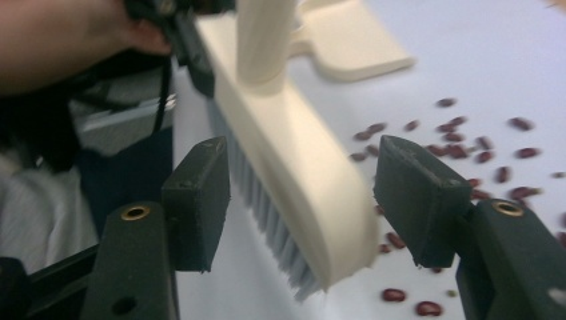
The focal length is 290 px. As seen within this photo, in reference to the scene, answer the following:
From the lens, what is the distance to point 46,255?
263 mm

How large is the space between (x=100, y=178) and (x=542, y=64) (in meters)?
0.508

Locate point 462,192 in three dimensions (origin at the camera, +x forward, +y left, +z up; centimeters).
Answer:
(7.0, -4.4, -0.8)

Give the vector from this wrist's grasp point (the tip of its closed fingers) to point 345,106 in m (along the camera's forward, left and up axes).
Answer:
(0.196, -0.058, 0.064)

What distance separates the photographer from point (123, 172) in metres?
0.340

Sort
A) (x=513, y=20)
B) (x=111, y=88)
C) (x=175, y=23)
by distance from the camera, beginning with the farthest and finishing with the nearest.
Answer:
(x=111, y=88), (x=513, y=20), (x=175, y=23)

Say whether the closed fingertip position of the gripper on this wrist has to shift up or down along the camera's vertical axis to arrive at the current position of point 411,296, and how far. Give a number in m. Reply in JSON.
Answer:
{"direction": "down", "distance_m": 0.087}

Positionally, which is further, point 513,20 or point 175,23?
point 513,20

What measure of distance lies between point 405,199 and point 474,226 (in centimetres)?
1.8

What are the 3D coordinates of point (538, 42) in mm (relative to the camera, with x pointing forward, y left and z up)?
(333, -296, 136)

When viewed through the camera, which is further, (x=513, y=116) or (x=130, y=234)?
(x=513, y=116)

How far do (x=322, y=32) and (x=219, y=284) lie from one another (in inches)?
13.06

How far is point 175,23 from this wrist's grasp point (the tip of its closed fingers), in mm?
115

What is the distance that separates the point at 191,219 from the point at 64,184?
34.6 cm

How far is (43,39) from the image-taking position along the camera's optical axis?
0.295 meters

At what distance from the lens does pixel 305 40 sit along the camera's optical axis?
1.154ft

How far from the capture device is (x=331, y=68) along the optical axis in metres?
0.321

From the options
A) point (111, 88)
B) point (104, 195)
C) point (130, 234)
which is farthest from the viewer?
point (111, 88)

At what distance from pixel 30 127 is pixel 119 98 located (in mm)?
1201

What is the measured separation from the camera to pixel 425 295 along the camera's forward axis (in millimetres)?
196

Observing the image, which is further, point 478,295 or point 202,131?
point 202,131

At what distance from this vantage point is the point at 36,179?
33.1cm

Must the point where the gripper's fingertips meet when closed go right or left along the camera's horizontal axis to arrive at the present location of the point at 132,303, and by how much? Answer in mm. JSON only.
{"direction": "left", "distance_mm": 35}

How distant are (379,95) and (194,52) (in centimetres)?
22.3

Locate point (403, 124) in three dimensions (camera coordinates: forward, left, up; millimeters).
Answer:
(284, -119, 34)

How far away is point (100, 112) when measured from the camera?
57.62 inches

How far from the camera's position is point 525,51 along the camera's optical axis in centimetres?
32.7
